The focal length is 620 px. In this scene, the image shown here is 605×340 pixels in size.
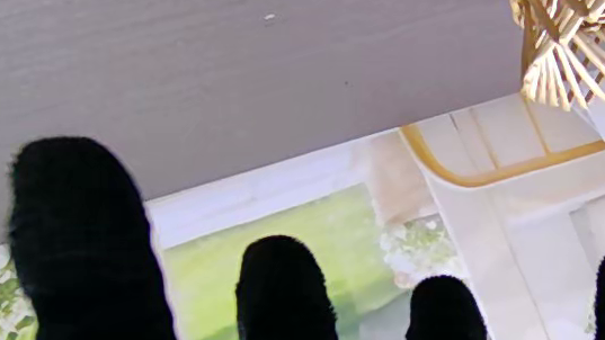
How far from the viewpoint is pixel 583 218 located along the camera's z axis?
0.501 meters

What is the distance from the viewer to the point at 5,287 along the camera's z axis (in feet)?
1.664

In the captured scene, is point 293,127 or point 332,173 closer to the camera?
point 293,127

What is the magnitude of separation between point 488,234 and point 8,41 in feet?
1.208

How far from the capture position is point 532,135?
527 mm

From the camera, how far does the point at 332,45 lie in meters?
0.331

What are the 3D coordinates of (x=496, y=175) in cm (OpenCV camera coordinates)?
(16.8, 0.3, 51.5)

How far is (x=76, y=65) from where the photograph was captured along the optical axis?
0.280 m

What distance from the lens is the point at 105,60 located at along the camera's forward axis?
28.2 cm

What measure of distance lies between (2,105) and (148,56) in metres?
0.062

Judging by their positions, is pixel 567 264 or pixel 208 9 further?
pixel 567 264

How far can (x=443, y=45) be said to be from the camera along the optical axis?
375 mm

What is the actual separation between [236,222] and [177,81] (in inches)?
8.42

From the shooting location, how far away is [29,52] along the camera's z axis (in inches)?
10.31

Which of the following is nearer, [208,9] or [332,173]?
[208,9]

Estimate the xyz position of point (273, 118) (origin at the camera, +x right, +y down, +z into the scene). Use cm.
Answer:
(-1.6, -3.2, 41.2)

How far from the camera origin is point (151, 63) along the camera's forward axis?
0.295 metres

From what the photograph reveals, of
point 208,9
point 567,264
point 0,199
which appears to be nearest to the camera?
point 208,9

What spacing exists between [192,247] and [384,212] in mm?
153

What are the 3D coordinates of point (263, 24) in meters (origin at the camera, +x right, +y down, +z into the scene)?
(-0.015, -0.064, 0.290)

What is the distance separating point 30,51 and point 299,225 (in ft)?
0.929

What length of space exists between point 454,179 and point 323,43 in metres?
0.234

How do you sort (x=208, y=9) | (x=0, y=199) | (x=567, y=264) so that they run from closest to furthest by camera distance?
(x=208, y=9) < (x=0, y=199) < (x=567, y=264)
